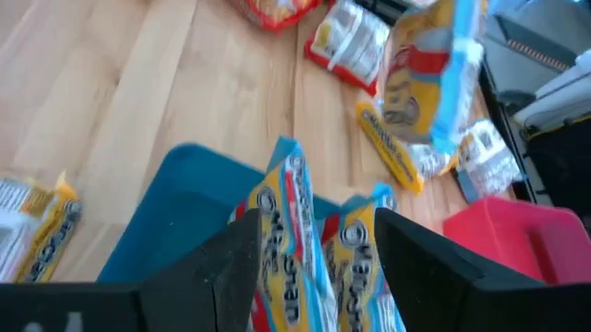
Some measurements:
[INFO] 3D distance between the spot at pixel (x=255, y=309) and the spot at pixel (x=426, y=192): 29 centimetres.
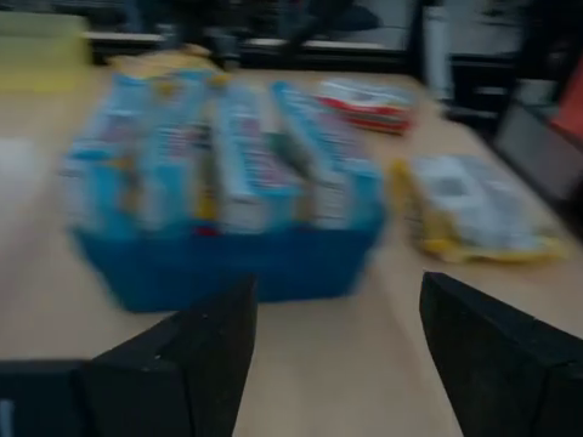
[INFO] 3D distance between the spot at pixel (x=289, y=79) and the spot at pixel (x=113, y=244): 48 centimetres.
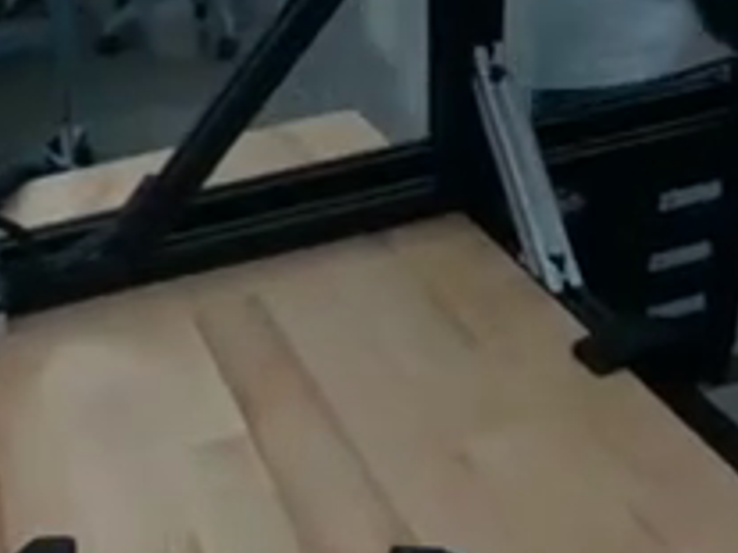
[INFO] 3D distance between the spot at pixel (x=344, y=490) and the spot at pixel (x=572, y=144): 34 centimetres.
